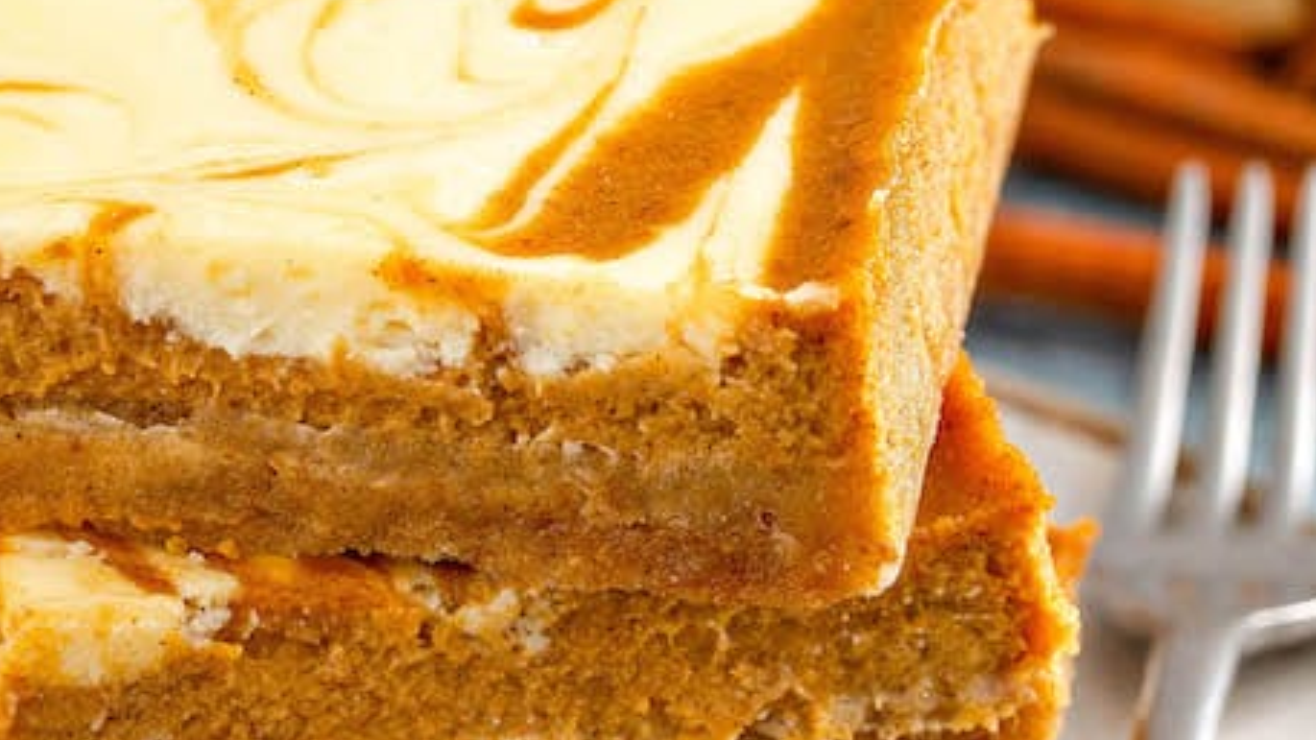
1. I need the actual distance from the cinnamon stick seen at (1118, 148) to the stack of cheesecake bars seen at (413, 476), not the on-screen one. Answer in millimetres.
~128 mm
